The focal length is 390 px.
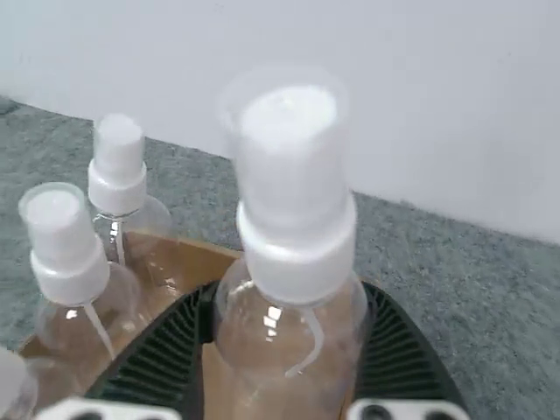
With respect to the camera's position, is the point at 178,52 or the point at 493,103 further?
the point at 178,52

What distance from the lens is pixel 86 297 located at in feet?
0.505

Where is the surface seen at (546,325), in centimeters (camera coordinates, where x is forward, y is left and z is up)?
(29.0, -18.9, -8.4)

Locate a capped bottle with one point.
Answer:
(293, 220)

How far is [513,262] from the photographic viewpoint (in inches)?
12.91

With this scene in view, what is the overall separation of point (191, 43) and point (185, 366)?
309 millimetres

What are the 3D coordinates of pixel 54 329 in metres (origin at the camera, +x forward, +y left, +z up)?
(0.159, 0.094, -0.048)

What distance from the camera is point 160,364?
0.089 m

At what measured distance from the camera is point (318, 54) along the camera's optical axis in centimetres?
30.2

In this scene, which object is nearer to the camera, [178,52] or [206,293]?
[206,293]

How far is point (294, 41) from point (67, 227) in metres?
0.229

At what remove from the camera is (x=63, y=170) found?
0.375m

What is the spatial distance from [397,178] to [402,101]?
0.072 meters

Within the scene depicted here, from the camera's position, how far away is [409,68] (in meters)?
0.286

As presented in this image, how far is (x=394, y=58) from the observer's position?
0.933 feet

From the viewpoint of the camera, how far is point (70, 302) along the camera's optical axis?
0.499ft

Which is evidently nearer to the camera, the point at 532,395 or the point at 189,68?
the point at 532,395

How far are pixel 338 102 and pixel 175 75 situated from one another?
0.156 metres
